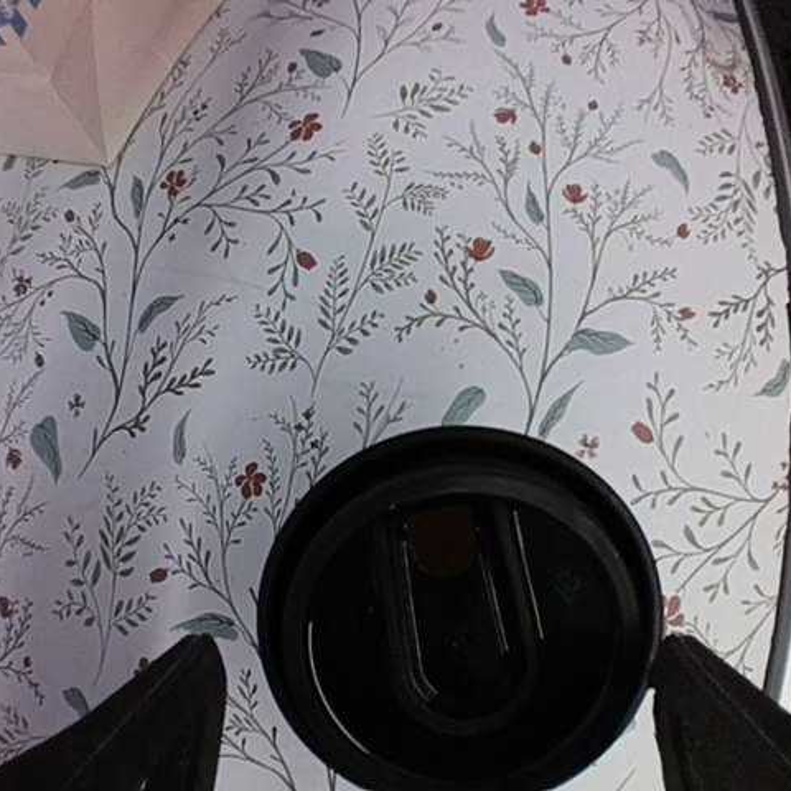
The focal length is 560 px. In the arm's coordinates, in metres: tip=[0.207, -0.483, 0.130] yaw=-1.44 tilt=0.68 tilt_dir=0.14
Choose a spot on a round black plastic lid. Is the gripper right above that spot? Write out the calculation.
Round black plastic lid: at (462, 600)
Where the gripper would land: (438, 660)
Offset right in the image ≈ 0.005 m
Offset up in the image ≈ 0.012 m
Image right, in the arm's axes = (cos(yaw), sin(yaw)) = (cos(-1.44), sin(-1.44)) = (0.130, -0.991)
Image up, in the arm's axes = (-sin(yaw), cos(yaw)) = (0.991, 0.130)
Move = offset right × image right + offset up × image up = 0.005 × (0.130, -0.991) + 0.012 × (0.991, 0.130) = (0.013, -0.003) m
Goal = tip + move = (0.207, -0.483) + (0.013, -0.003) = (0.220, -0.486) m
Distance to move = √(0.013² + (-0.003)²) = 0.013 m
Lined up (within 0.02 m)? 0.013 < 0.02, so yes
